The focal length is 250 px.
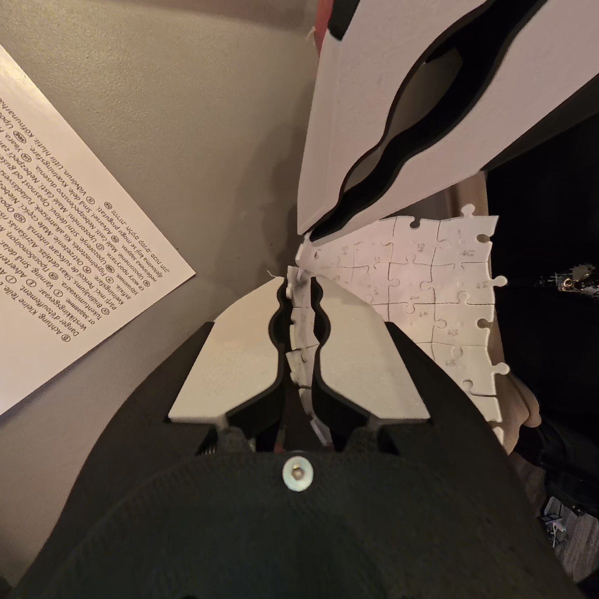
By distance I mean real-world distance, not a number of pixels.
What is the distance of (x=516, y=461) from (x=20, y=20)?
2876 mm

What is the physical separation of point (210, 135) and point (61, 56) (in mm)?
56

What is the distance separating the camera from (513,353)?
28.3cm

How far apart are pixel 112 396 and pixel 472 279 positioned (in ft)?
0.62

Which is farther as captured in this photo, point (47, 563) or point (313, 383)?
point (313, 383)

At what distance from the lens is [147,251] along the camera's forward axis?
0.365ft

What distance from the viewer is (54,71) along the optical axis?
3.72 inches

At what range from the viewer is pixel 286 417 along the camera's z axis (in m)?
0.15

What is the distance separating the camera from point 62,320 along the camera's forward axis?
97 millimetres

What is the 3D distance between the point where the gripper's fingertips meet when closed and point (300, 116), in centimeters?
9.8

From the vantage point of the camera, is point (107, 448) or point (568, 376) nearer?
point (107, 448)

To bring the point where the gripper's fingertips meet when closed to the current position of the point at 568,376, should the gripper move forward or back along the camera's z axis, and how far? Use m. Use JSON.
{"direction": "forward", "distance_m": 0.104}

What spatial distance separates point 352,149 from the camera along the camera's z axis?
0.08m

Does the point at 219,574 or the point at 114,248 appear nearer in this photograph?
the point at 219,574

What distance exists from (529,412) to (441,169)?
1.420 feet

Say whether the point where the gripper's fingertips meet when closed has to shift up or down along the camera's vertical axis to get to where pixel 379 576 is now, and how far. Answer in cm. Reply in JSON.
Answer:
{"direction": "down", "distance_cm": 5.2}

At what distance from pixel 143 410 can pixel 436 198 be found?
0.25 meters

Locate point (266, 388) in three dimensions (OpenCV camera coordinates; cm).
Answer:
(-0.9, 2.5, 6.9)

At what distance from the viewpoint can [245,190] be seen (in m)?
0.13

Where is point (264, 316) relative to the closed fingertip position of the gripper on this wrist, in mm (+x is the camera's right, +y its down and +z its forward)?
(-14, 17, -46)

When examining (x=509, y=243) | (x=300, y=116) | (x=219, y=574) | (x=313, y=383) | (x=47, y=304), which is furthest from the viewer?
(x=509, y=243)

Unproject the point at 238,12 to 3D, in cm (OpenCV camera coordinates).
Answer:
(-3.1, -14.7, 12.9)

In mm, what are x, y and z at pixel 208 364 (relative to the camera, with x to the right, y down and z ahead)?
(-28, 20, 77)

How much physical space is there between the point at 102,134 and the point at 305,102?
109 mm

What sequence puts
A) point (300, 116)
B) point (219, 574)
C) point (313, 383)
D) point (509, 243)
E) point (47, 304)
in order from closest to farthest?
point (219, 574) → point (313, 383) → point (47, 304) → point (300, 116) → point (509, 243)

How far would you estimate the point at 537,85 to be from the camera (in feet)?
0.21

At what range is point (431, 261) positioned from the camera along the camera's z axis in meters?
0.15
